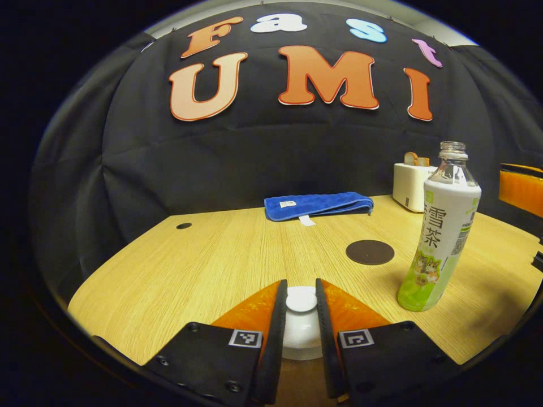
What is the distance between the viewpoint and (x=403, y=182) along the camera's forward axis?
482mm

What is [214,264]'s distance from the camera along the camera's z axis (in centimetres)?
33.3

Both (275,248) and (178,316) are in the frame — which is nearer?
(178,316)

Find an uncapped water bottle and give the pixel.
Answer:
(440, 238)

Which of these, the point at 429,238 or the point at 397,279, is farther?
the point at 397,279

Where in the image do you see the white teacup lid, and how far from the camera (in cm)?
(302,334), 8.2 cm

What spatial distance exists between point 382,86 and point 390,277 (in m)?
0.716

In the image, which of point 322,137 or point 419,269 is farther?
point 322,137

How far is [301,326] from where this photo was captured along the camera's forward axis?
0.292 feet

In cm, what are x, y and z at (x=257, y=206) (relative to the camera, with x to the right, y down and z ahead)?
(-5.4, 1.1, 69.5)

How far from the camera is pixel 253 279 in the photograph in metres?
0.281

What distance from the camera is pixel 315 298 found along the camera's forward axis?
0.358 feet

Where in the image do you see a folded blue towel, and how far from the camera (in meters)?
(317,205), 0.573 meters

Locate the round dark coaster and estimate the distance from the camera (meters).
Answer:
[370, 252], 0.302 meters

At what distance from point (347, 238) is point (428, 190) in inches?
11.28

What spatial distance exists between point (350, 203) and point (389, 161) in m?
0.288

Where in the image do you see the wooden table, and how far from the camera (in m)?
(207,266), 0.328 m

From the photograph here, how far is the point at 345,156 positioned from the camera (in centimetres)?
59.4

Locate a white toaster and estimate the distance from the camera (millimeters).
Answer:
(410, 184), 435 millimeters

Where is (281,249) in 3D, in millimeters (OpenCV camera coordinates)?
(21, 112, 380)

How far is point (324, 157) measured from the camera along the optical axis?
606mm

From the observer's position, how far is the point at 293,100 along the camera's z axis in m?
0.536

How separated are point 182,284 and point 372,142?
0.740 meters
